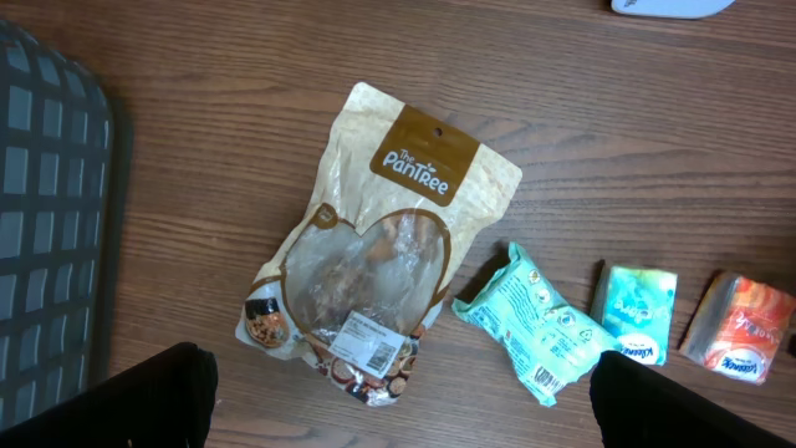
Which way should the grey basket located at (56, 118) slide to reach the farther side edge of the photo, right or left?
Right.
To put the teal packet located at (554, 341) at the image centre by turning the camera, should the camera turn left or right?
Right.
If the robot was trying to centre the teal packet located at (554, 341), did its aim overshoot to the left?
Yes.
